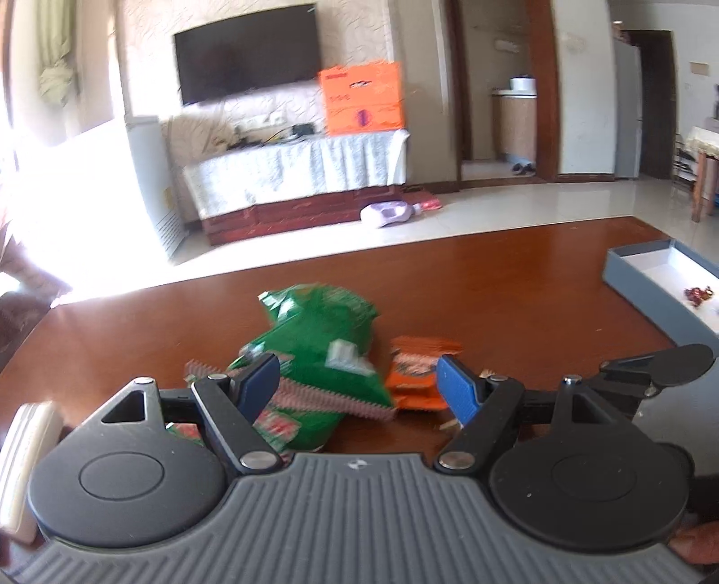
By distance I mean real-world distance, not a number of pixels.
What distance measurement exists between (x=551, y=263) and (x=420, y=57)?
2176 mm

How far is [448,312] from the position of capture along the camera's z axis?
362 millimetres

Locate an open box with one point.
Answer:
(647,279)

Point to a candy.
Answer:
(699,294)

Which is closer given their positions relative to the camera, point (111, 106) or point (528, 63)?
point (111, 106)

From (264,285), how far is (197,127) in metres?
2.109

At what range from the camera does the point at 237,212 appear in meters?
1.913

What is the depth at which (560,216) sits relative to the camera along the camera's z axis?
1.863m

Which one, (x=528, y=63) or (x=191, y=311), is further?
(x=528, y=63)

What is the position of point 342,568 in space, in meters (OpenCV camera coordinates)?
(-0.002, 0.046, 0.039)

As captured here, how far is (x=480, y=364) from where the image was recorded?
0.287 metres

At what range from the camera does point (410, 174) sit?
2.353 m

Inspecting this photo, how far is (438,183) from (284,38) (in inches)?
60.69

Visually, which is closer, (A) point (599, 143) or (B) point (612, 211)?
(B) point (612, 211)

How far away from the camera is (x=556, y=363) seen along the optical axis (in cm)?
26.9

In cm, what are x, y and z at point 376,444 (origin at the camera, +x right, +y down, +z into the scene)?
(1.4, 12.0, 22.6)

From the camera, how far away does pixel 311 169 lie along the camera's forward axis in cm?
184.2

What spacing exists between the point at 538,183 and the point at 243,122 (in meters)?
2.468

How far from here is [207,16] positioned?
1.584m
